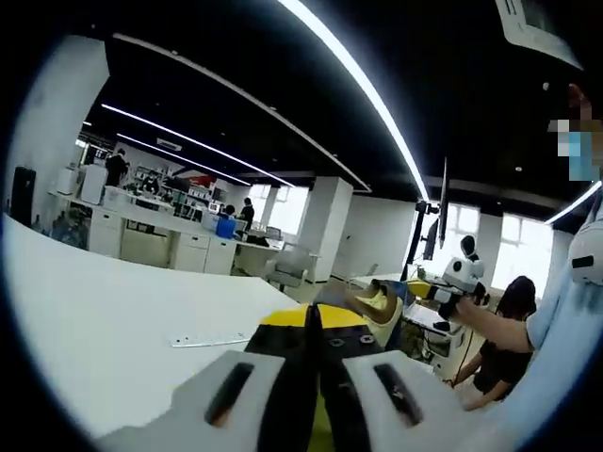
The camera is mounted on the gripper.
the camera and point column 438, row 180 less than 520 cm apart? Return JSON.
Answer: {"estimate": true}
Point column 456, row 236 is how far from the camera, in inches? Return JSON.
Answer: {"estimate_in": 148.2}
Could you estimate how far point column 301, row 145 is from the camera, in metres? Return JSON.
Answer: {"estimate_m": 3.839}
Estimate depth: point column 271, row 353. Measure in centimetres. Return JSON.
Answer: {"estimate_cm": 6.5}
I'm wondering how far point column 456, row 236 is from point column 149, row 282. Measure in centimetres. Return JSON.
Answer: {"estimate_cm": 518.8}
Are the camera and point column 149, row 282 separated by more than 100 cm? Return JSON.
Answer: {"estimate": false}
